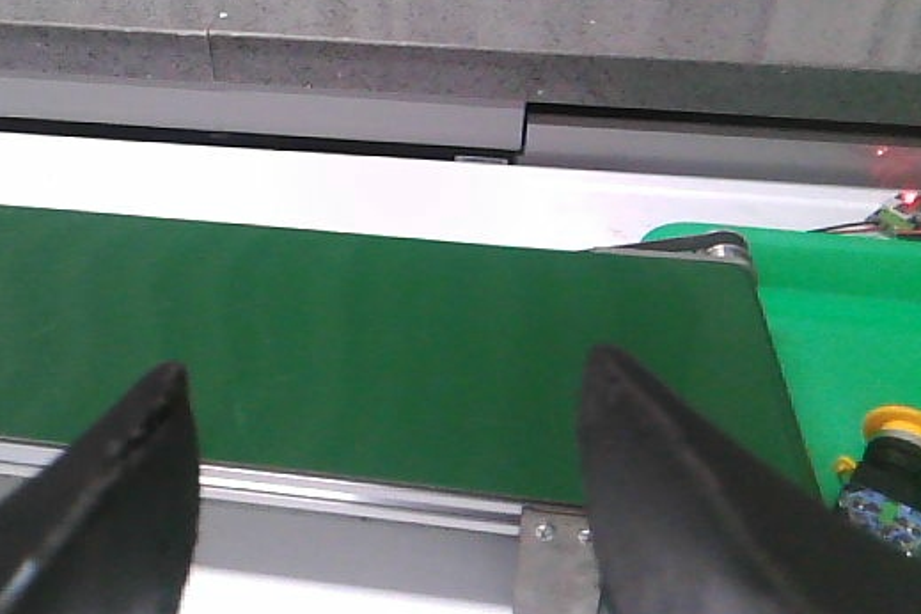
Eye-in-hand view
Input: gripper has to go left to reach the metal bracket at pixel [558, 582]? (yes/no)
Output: No.
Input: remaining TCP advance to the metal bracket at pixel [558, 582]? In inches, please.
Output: Estimated 6.5 inches.
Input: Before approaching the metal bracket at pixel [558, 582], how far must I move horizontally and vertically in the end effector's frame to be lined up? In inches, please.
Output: The gripper should go 2.6 inches right and 7.6 inches down.
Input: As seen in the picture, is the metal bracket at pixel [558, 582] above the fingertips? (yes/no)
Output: No.
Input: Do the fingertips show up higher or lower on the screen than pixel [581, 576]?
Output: The fingertips are higher in the picture.
